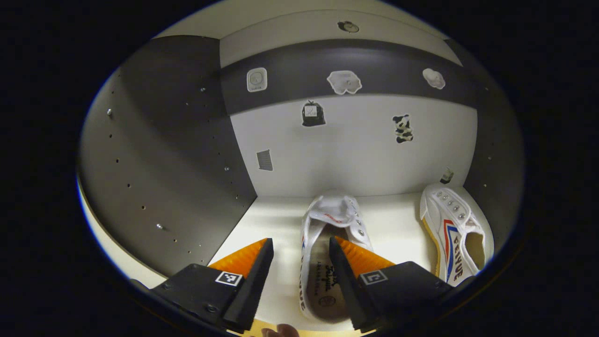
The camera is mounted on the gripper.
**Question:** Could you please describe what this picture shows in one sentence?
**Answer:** A wide-angle view from a gripper with black and orange fingers shows two white shoes on a pale surface inside a compartment with dark sides and stickers on the back wall.

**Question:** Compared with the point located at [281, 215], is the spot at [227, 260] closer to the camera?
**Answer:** yep

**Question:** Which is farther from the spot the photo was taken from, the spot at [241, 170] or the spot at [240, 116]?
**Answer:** the spot at [241, 170]

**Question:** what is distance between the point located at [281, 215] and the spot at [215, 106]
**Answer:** 25 cm

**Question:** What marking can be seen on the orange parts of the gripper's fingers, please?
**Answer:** Black-and-white square tags

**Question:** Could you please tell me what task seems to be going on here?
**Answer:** Picking up or placing a shoe

